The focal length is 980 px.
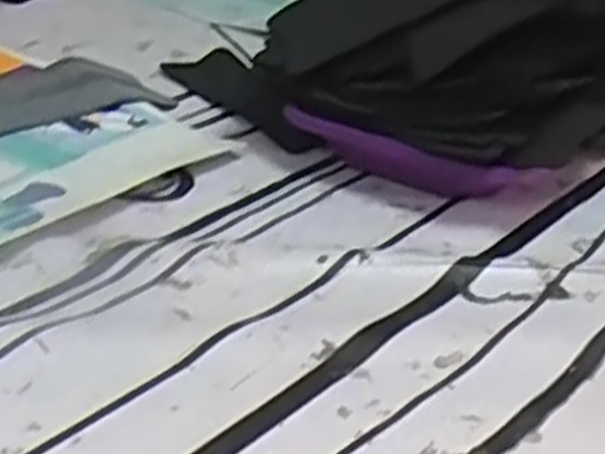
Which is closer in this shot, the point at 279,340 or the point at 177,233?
the point at 279,340

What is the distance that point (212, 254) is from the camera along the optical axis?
1.842 feet

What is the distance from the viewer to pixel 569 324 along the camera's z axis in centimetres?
52.9

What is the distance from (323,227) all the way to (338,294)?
0.230 feet

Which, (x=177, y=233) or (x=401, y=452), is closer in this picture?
(x=401, y=452)

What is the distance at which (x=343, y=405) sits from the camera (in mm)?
461

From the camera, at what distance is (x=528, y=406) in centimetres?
46.4

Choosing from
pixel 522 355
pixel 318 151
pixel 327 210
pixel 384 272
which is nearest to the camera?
pixel 522 355

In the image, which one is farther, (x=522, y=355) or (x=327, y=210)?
(x=327, y=210)

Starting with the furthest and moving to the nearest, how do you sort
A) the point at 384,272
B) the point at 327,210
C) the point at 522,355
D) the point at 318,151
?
the point at 318,151 > the point at 327,210 > the point at 384,272 > the point at 522,355

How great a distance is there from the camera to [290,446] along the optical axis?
43.2 centimetres

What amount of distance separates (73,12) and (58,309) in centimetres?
47.2

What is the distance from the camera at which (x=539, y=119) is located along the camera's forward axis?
581mm

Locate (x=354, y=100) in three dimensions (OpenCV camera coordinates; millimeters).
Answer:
(34, -82, 633)

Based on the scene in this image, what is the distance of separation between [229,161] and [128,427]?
0.271 metres

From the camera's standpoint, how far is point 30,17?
88.9 cm

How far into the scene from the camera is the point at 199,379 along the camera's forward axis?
468mm

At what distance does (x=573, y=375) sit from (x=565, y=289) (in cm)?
7.7

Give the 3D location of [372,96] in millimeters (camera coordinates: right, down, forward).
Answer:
(45, -84, 630)

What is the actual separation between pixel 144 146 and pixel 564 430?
1.128 feet

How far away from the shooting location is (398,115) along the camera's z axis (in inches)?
24.43

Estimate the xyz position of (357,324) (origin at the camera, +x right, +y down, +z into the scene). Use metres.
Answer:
(0.029, 0.051, 0.513)

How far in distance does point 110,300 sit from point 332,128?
20.7cm
